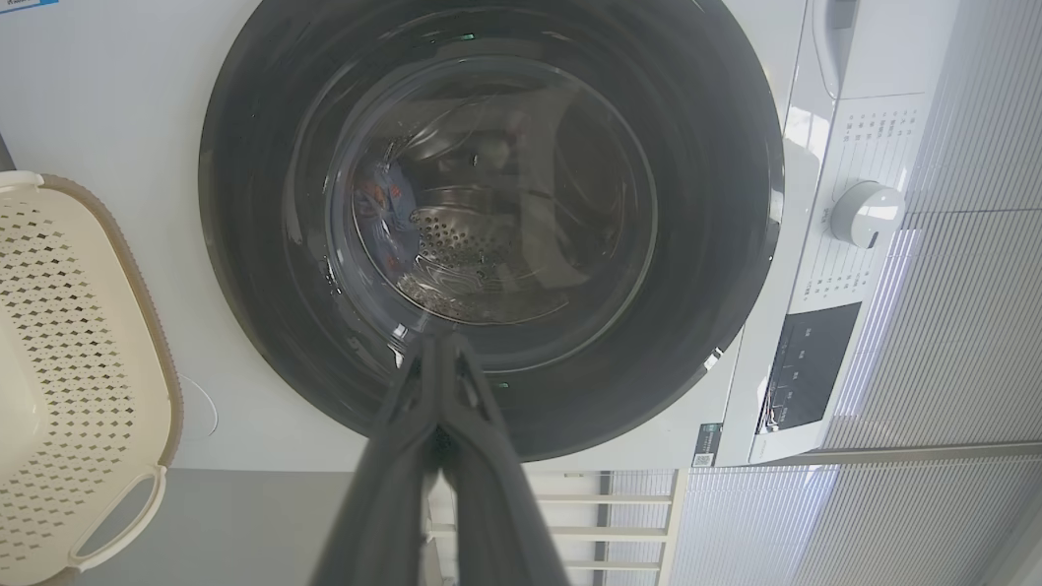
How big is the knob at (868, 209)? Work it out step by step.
True span ≈ 5.3 cm
Edges: (855, 244), (879, 184)
Span in the image = √((879 − 855)² + (244 − 184)²) = 65 px
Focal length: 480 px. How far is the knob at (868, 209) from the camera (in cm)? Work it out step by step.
Depth = focal length × true span ÷ span in the image = 480 × 5.3 ÷ 65 = 39.1 cm
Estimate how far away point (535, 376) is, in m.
0.490
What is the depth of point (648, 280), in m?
0.433
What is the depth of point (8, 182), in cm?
31.0
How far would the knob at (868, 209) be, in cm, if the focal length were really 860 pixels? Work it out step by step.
Depth = focal length × true span ÷ span in the image = 860 × 5.3 ÷ 65 = 70.1 cm
